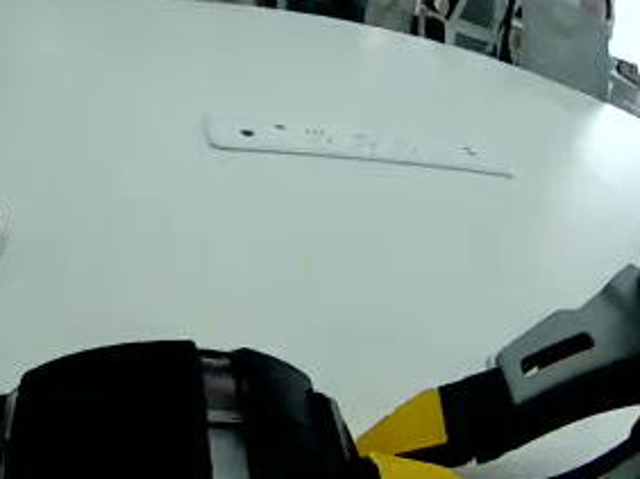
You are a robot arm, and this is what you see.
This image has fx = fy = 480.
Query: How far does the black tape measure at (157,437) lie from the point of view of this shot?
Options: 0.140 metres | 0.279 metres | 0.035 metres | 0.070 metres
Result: 0.070 metres
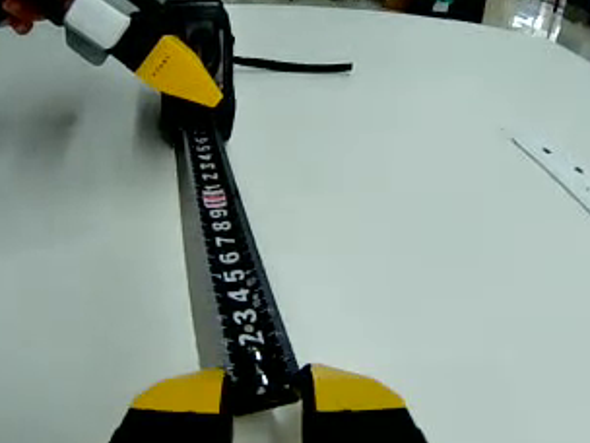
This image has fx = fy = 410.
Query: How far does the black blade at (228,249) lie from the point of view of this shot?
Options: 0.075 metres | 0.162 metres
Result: 0.162 metres
